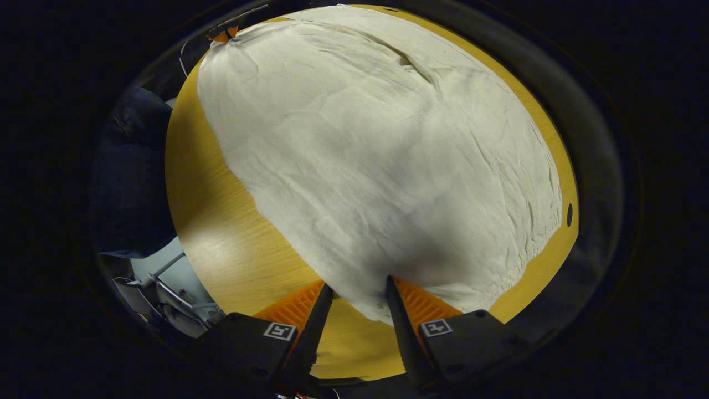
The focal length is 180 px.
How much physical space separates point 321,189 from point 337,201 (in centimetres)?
1.6

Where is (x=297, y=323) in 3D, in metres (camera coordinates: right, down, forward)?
(-0.031, 0.072, 0.071)

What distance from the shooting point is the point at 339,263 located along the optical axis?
13.9 centimetres

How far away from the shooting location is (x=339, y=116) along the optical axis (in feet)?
0.426

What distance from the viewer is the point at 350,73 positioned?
0.411 feet

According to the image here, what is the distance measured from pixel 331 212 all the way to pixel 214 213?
127mm

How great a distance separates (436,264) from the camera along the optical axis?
13.9cm

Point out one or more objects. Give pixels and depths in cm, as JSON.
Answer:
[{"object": "table", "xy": [221, 233], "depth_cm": 14.3}]

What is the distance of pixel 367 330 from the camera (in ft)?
0.493

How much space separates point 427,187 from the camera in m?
0.136

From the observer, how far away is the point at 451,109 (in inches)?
5.03

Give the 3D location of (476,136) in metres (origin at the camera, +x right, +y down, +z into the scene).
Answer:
(0.116, -0.073, 0.129)

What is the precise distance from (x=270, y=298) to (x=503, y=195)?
10.70 inches

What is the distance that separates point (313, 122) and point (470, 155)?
14.2cm

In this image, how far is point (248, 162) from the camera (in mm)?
133
